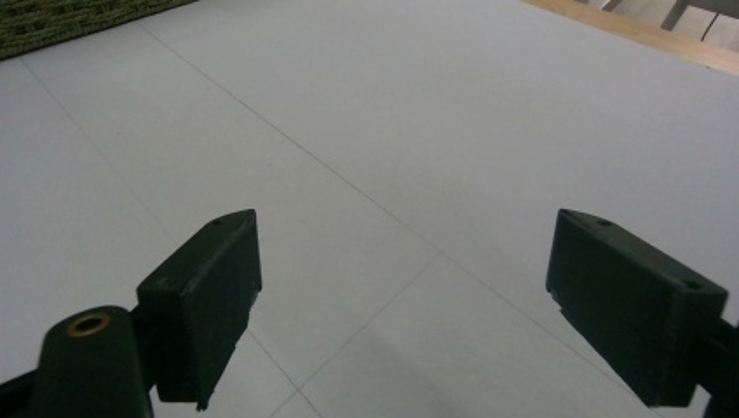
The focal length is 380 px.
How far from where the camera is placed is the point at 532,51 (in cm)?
32.5

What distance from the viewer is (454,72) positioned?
0.303 m

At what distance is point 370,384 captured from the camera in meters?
0.157

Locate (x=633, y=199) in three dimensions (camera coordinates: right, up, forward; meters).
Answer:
(0.155, 0.005, 0.220)

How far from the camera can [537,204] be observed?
21.7 cm

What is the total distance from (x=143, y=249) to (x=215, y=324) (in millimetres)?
148

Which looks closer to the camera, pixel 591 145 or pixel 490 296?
pixel 490 296

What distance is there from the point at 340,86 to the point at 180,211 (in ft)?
0.486

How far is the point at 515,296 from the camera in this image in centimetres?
18.2

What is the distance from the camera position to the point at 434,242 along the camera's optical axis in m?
0.201

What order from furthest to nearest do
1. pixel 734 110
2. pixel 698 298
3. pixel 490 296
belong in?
pixel 734 110, pixel 490 296, pixel 698 298

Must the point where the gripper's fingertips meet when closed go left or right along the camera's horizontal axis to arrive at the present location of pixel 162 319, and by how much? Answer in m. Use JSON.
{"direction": "left", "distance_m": 0.044}

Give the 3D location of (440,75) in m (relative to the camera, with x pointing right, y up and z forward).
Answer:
(0.056, 0.105, 0.299)

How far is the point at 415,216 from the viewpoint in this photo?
0.211m

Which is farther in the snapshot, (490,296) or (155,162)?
(155,162)

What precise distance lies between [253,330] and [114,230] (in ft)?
0.325

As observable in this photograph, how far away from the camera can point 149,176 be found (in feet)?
0.739

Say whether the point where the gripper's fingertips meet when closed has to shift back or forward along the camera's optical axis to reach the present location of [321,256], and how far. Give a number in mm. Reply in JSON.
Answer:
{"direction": "forward", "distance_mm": 82}

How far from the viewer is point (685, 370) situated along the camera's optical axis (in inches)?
2.55

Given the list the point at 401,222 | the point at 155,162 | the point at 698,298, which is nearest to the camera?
the point at 698,298

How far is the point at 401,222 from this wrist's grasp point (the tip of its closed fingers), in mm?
97

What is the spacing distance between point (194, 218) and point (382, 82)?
17.0 centimetres

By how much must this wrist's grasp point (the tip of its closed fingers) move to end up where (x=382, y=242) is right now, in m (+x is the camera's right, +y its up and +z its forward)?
(-0.002, -0.012, 0.088)

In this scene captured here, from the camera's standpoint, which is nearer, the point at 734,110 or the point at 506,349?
the point at 506,349

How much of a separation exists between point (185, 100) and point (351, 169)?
0.457 ft

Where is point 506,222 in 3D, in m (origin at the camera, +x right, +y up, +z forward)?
(0.076, -0.008, 0.210)
